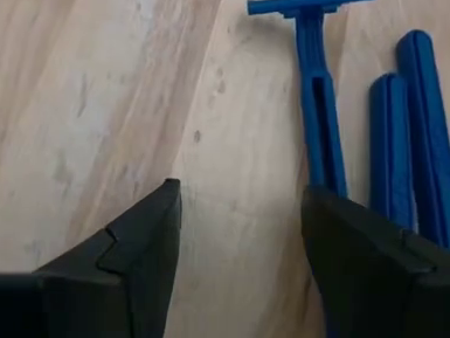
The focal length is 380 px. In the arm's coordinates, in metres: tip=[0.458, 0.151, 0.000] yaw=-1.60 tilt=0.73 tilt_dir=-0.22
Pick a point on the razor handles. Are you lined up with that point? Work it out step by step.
Razor handles: at (330, 172)
Spot straight below the gripper: (238, 194)
Offset right in the image ~ 0.025 m
Offset up in the image ~ 0.006 m
Image right, in the arm's axes = (cos(yaw), sin(yaw)) = (cos(-1.60), sin(-1.60)) = (-0.029, -1.000)
Image up, in the arm's axes = (-sin(yaw), cos(yaw)) = (1.000, -0.029)
Move = offset right * image right + offset up * image up = 0.025 * (-0.029, -1.000) + 0.006 * (1.000, -0.029) = (0.005, -0.025) m
Target = tip + move = (0.458, 0.151) + (0.005, -0.025) = (0.463, 0.126) m
Distance to move = sqrt(0.005**2 + (-0.025)**2) = 0.025 m
Lined up (within 0.02 m)? 0.025 >= 0.02, so no
